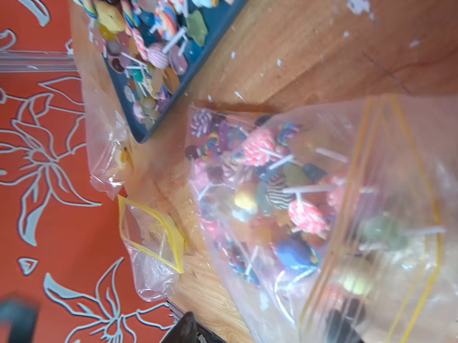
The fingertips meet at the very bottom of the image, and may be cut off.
the blue tray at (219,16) side-to-side offset relative to the gripper (inches; positive means right):
-1.3
TCP to the ziploc bag at (151,236) along tool axis (inches):
9.6
hand-cam up/down offset from the gripper axis to the blue tray (inches; use signs: + is down):
-4.8
the ziploc bag at (151,236) horizontal side vs hand:
left
axial distance tip to the blue tray (inches):
5.4
